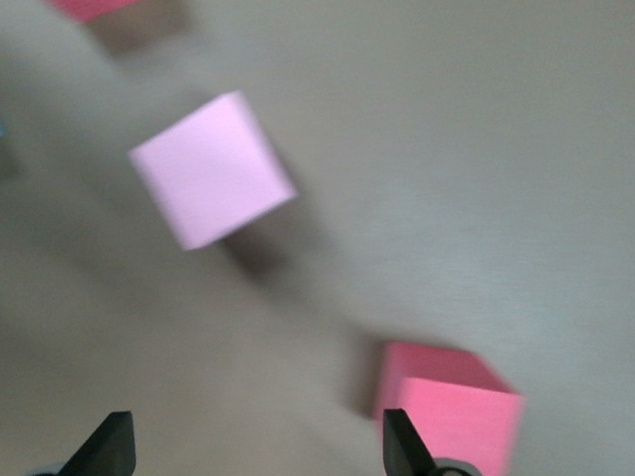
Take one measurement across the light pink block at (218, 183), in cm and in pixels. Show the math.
Actual span ≈ 5.9 cm
Edge pixels: (183, 121), (242, 224)
Span in the image = √((242 − 183)² + (224 − 121)²) = 119 px
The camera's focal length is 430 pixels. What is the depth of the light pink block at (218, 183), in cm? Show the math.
Distance from the camera = focal length × actual span ÷ span in the image = 430 × 5.9 ÷ 119 = 21.3 cm
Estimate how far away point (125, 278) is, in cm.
28.7
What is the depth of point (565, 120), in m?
0.25
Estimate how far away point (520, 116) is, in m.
0.26
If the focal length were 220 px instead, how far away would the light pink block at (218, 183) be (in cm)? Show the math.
Distance from the camera = focal length × actual span ÷ span in the image = 220 × 5.9 ÷ 119 = 10.9 cm
